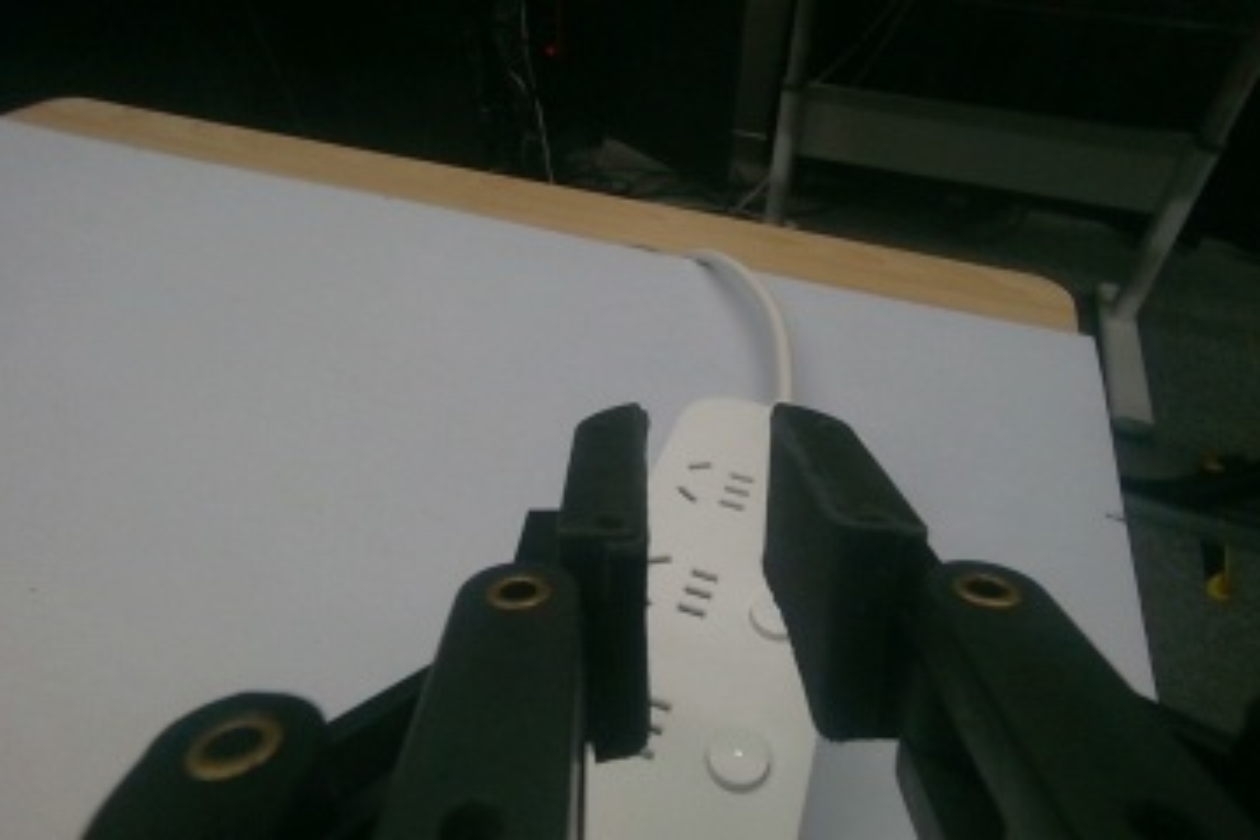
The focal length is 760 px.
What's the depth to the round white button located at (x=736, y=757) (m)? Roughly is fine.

0.17 metres

